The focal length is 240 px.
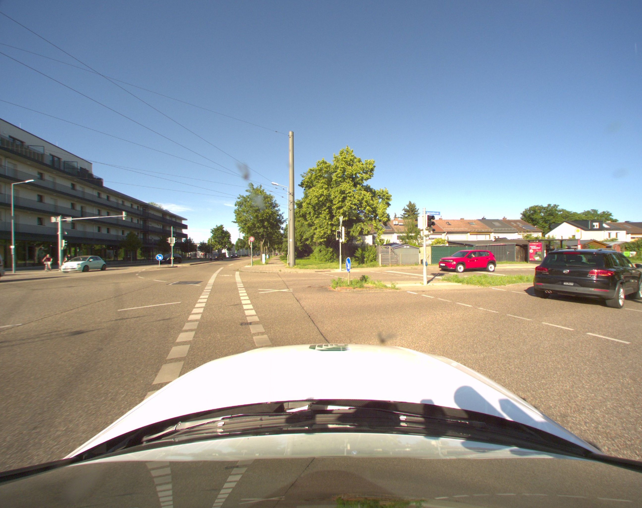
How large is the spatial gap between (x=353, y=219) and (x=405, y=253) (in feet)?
18.8

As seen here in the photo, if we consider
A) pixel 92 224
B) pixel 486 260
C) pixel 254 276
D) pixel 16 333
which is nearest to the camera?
pixel 16 333

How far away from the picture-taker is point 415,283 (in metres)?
11.2

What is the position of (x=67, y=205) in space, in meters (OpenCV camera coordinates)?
(-37.34, -6.67, 34.76)

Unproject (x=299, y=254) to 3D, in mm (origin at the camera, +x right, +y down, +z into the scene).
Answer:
(-6564, 403, 60936)

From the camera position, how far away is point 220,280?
12758mm

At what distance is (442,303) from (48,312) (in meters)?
10.4

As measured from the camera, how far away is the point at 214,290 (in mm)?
9516

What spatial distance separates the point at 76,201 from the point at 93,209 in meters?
4.75

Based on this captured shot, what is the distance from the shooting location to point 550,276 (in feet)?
23.6

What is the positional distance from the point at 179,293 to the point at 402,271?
13.5 metres

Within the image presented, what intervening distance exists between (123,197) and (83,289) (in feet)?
157

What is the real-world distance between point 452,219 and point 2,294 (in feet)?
193

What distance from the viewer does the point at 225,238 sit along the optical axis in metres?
78.3

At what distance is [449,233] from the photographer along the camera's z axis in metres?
47.8

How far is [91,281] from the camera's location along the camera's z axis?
12080 mm

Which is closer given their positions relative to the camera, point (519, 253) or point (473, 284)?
point (473, 284)

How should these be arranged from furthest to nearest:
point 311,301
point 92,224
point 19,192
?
point 92,224 → point 19,192 → point 311,301

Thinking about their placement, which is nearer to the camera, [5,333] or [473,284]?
[5,333]

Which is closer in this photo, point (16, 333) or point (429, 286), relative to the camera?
point (16, 333)

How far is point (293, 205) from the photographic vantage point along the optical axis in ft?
73.6

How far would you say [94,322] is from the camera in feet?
17.2

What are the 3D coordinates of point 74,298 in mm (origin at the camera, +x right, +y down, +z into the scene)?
(-8096, 1459, 7749)
